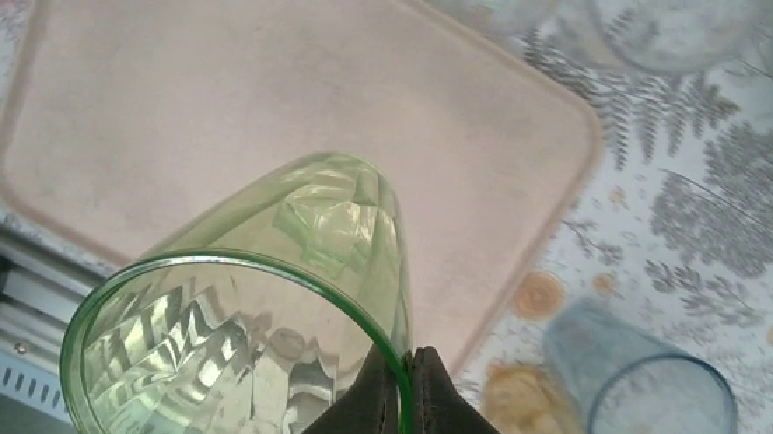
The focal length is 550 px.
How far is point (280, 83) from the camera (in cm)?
37.9
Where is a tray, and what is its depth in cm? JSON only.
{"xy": [178, 73], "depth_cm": 37.9}
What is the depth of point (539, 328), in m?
0.434
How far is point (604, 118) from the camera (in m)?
0.383
